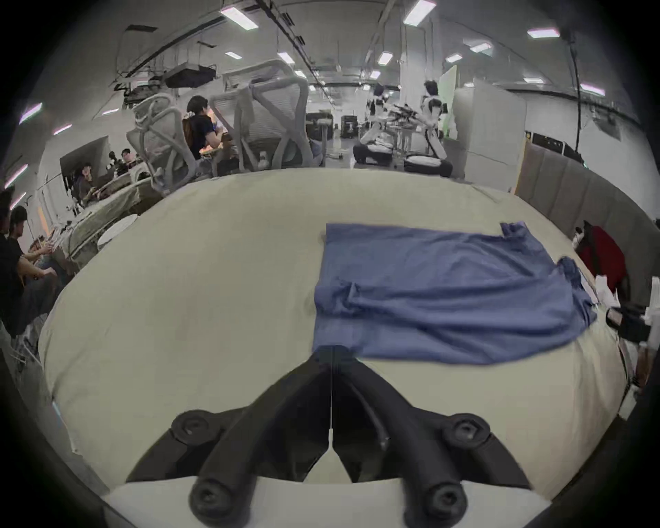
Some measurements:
In this image, the depth of the surface at (347, 254) is roughly 32.0 cm.
Seen from the camera, the surface at (275, 355) lies at a depth of 18.9 cm.
From where the picture was taken, the surface at (287, 210) is about 47.4 cm away.
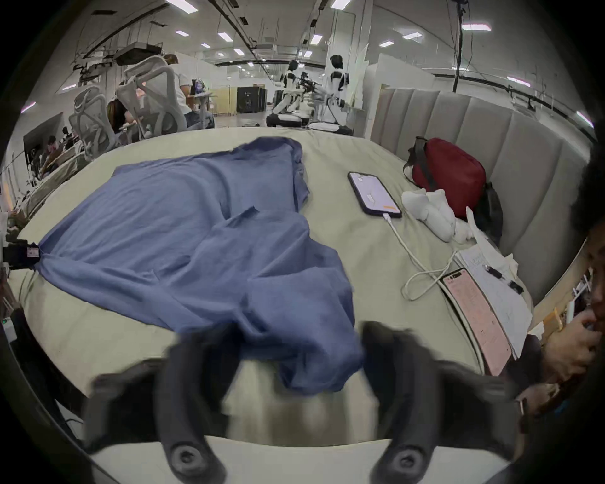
In this image, the depth of the surface at (406, 134) is roughly 58.5 cm.
Seen from the camera, the surface at (257, 201) lies at a depth of 24.3 cm.
From where the picture was taken, the surface at (404, 280) is about 18.4 cm away.
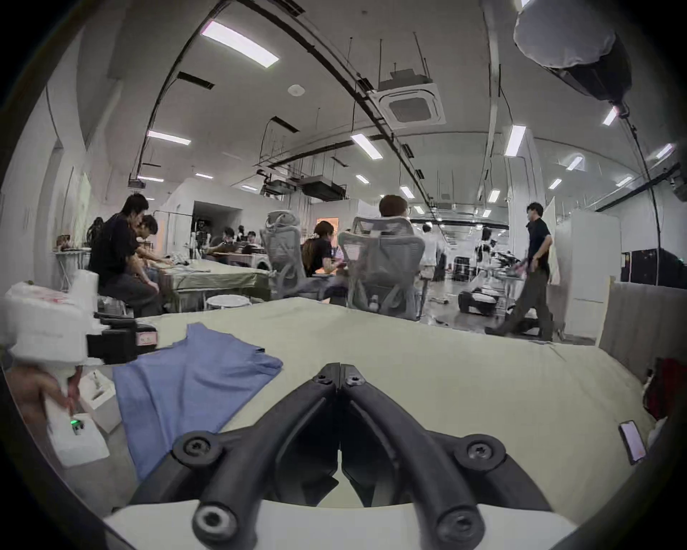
In this image, the depth of the surface at (413, 238) is roughly 101.1 cm.
Seen from the camera, the surface at (262, 236) lies at a depth of 166.5 cm.
From where the picture was taken, the surface at (392, 128) is about 294.6 cm away.
